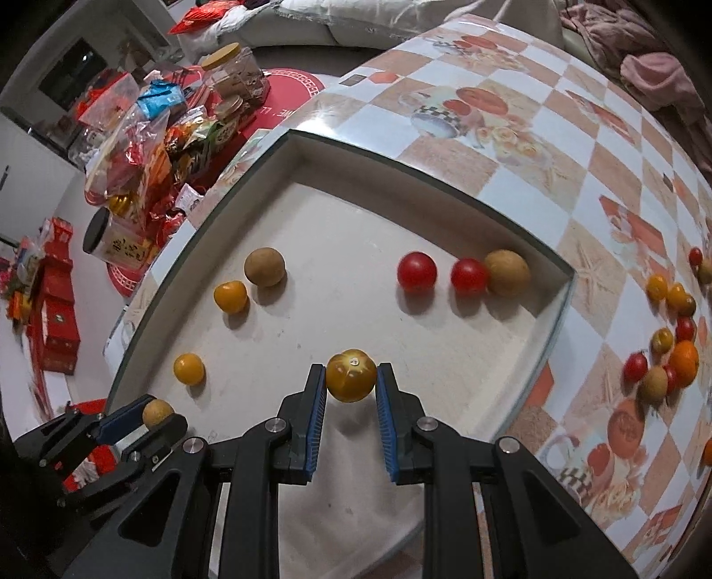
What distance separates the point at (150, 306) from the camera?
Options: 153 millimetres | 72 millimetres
153 millimetres
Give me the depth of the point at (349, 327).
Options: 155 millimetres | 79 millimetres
155 millimetres
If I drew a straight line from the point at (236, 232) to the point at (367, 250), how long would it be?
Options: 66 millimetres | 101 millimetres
101 millimetres
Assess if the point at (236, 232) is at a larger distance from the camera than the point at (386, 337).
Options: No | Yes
Yes
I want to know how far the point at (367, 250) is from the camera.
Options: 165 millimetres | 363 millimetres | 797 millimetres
165 millimetres
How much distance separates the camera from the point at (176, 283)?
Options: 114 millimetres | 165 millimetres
165 millimetres
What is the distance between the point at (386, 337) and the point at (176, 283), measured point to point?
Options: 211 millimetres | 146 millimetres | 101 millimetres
146 millimetres
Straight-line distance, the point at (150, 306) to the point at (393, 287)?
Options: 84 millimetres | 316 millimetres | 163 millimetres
163 millimetres
